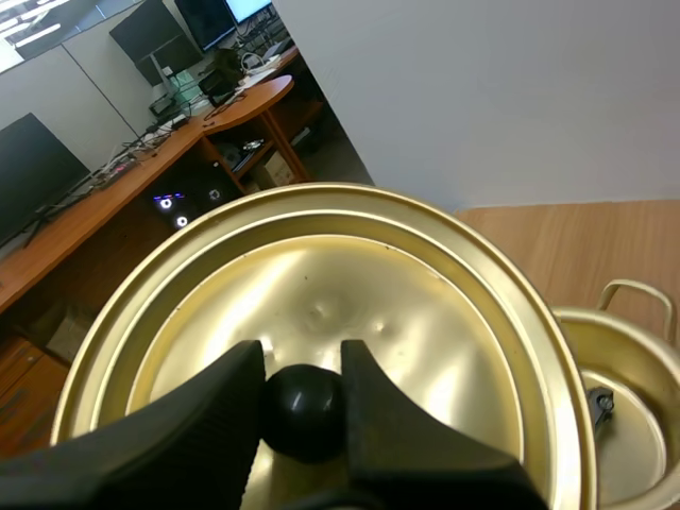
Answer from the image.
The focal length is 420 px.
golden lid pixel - column 320, row 288
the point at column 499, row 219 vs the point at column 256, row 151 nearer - The point at column 499, row 219
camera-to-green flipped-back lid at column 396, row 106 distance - Green flipped-back lid not visible
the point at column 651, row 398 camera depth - 12.0 inches
